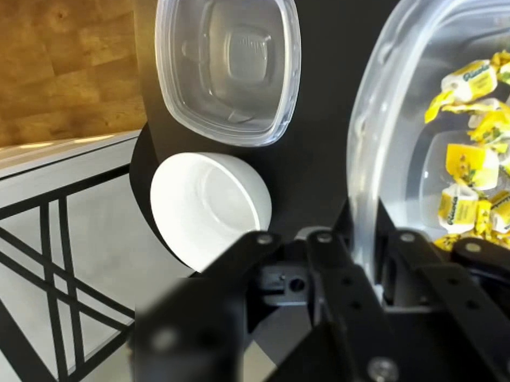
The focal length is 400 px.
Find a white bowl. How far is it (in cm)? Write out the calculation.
Location: (209, 204)
Opposite edges: (159, 230), (254, 170)
Size in the image = √((254 − 159)² + (230 − 170)²) = 112 px
Real size ≈ 14.4 cm
Distance from the camera = focal length × real size ÷ size in the image = 400 × 14.4 ÷ 112 = 51.4 cm
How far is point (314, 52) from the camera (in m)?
0.41
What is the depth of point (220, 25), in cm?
44.2
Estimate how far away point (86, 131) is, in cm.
174.8
